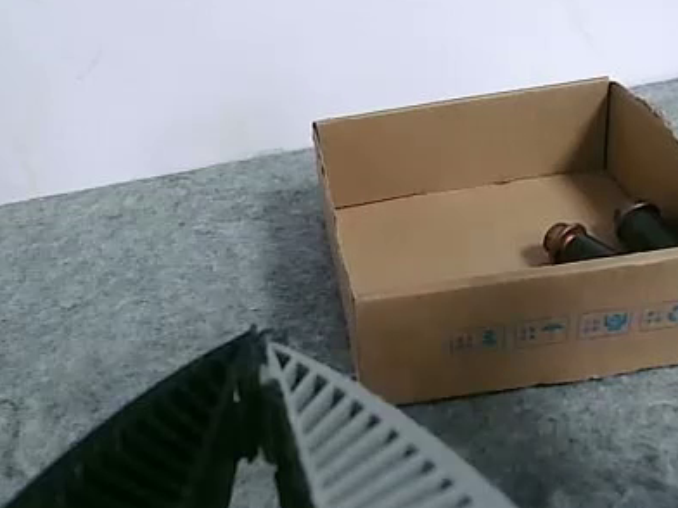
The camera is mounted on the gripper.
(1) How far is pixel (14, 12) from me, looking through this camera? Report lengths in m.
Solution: It's about 0.412m away.
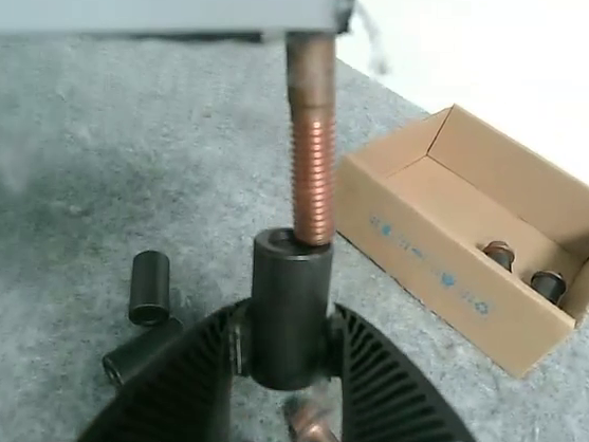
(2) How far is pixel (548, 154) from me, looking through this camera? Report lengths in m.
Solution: It's about 0.424m away.
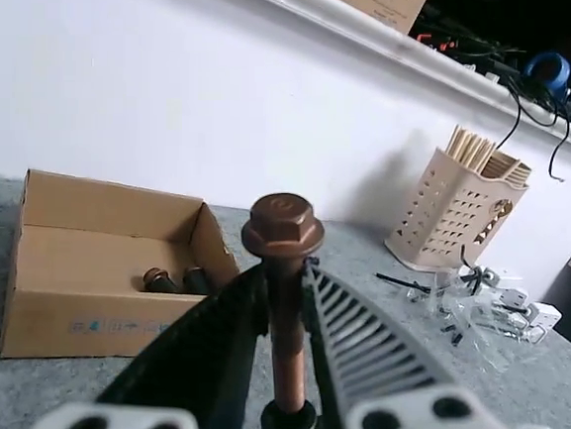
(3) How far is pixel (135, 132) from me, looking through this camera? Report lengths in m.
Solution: It's about 0.472m away.
